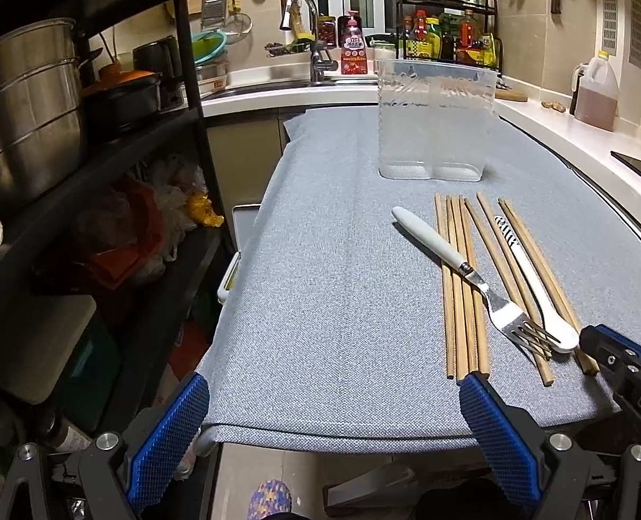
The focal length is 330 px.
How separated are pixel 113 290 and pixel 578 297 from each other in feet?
2.530

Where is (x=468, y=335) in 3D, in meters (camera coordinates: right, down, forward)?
(0.099, 0.050, 0.197)

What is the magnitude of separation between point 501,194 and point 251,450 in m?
0.933

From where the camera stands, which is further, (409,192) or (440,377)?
(409,192)

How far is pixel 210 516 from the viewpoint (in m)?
0.666

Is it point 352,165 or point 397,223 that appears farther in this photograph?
point 352,165

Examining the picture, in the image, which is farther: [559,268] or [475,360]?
[559,268]

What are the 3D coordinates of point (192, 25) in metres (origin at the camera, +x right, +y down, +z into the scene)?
(-0.574, -1.053, 1.081)

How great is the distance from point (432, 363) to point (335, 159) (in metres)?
0.357

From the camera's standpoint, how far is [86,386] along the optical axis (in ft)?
1.387

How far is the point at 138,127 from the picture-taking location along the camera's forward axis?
0.633 meters

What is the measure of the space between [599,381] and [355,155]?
429 mm

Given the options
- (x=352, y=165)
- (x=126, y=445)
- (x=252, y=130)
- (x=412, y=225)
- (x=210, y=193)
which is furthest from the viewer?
(x=210, y=193)

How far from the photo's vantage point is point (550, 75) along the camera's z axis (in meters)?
0.716

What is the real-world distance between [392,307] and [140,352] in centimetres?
57.3

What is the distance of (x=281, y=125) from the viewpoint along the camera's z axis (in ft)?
2.739

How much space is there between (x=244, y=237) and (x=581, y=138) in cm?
98.3

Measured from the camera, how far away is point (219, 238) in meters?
0.977

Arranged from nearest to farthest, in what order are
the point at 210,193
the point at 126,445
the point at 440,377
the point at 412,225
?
the point at 126,445 < the point at 440,377 < the point at 412,225 < the point at 210,193

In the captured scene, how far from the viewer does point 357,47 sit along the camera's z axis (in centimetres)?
109.3

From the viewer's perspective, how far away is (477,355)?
184 mm

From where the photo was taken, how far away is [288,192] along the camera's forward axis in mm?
388

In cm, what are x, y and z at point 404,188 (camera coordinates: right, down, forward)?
(10.0, -8.8, 37.9)
